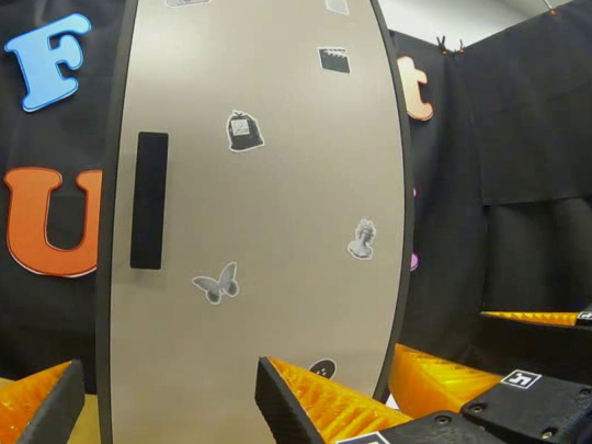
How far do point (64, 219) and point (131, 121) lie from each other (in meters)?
0.50

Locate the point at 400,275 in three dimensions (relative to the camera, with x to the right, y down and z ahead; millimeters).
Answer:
(139, 76, 438)

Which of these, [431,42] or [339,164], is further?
[431,42]

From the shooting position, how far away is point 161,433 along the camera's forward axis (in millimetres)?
331

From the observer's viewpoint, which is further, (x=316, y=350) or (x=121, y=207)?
(x=316, y=350)

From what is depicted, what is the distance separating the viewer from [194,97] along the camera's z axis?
35.4 cm

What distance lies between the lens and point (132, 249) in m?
0.32

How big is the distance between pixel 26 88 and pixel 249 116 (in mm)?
747

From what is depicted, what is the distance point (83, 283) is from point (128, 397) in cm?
46.8

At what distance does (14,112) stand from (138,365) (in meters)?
0.81

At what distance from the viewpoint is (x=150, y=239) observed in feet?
1.07

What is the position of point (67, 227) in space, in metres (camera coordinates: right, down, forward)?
(-0.508, 0.018, 0.666)

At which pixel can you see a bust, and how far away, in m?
(362,238), 0.419 m

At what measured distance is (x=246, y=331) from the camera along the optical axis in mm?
365

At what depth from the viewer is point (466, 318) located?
3.738ft

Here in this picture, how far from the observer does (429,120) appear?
1.10 metres

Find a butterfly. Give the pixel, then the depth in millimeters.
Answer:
(213, 286), 353 millimeters

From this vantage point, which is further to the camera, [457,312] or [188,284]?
[457,312]

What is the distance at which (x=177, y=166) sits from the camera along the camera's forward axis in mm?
343
